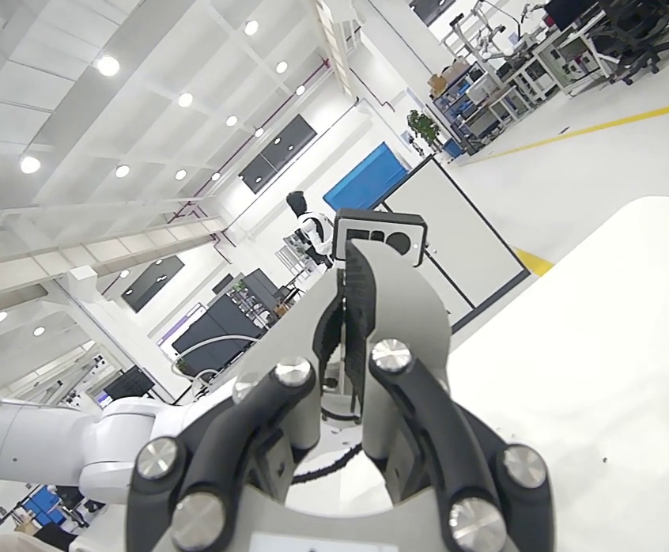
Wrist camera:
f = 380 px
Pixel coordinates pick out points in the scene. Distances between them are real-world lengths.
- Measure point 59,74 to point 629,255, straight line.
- 4.19 meters.
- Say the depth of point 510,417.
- 0.40 meters.
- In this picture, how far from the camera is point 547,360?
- 0.43 meters.
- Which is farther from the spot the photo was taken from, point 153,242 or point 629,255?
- Point 153,242.
